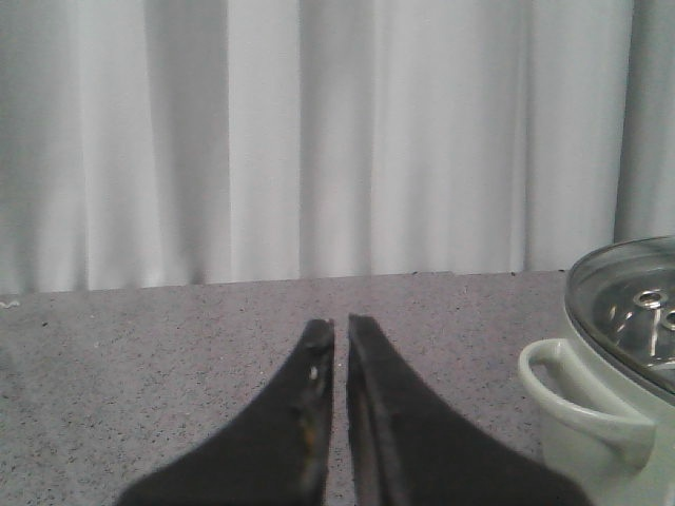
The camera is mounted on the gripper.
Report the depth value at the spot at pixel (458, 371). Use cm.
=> Approximately 47.7 centimeters.
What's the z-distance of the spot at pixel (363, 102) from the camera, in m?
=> Its depth is about 0.635 meters.
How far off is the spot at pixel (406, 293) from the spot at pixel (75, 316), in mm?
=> The distance is about 390 millimeters.
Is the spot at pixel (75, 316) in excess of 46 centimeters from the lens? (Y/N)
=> Y
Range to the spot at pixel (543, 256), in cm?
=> 69.0 centimeters, roughly.
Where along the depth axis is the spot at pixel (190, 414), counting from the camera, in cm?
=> 43.5 centimeters, roughly.
